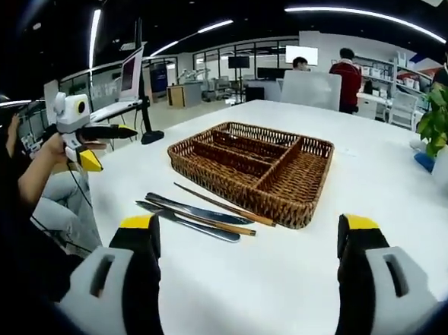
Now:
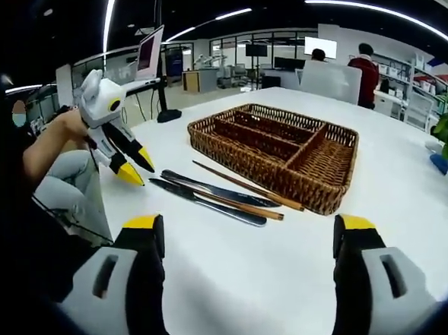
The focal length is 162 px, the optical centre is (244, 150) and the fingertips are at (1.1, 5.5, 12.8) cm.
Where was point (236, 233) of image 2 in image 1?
[214, 249]
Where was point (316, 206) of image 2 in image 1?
[287, 221]
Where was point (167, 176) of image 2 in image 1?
[151, 198]
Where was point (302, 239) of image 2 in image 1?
[273, 253]
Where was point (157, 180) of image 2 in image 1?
[142, 202]
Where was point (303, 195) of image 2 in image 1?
[273, 212]
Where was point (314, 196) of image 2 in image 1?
[283, 212]
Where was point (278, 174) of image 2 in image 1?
[248, 194]
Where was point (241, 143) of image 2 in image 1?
[218, 163]
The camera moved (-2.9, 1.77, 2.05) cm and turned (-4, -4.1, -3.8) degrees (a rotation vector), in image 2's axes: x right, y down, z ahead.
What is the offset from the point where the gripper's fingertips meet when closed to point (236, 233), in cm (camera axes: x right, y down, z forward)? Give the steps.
In image 1: (214, 249)
Lens distortion: too large to triangulate
Depth by eye ≈ 18.3 cm
Right of the camera ≈ -0.9 cm
Down from the camera ≈ 10.4 cm
Offset = (right, down, depth) - fingertips = (-0.9, 10.4, 18.3) - (1.1, 5.5, 12.8) = (-2.0, 4.9, 5.5) cm
Between the fingers? no
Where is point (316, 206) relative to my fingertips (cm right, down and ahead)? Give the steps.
In image 1: (287, 221)
Lens distortion: too large to triangulate
Depth by eye ≈ 20.5 cm
Right of the camera ≈ 10.4 cm
Down from the camera ≈ 8.0 cm
Offset = (right, down, depth) - fingertips = (10.4, 8.0, 20.5) - (1.1, 5.5, 12.8) = (9.3, 2.5, 7.7) cm
Between the fingers? no
